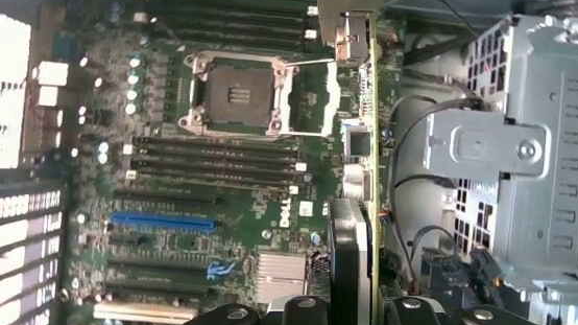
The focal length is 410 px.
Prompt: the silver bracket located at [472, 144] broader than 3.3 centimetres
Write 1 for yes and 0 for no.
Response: 1

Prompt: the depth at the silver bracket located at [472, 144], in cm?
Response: 29.3 centimetres from the camera.

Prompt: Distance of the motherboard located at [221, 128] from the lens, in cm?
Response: 36.6 centimetres or so.

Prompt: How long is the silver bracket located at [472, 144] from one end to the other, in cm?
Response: 8.6 centimetres.

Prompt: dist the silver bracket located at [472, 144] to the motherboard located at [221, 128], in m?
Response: Close to 0.212 metres.

